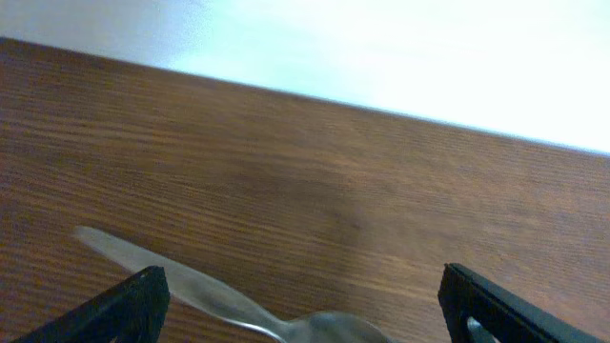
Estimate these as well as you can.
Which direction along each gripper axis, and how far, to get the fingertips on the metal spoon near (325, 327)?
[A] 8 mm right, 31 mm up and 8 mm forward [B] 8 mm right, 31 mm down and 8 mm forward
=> B
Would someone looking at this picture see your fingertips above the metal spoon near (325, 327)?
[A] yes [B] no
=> A
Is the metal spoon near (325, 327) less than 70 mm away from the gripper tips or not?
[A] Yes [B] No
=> A
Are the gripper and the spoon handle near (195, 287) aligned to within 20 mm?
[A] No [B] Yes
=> A
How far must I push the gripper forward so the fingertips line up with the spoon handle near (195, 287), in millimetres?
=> 16 mm
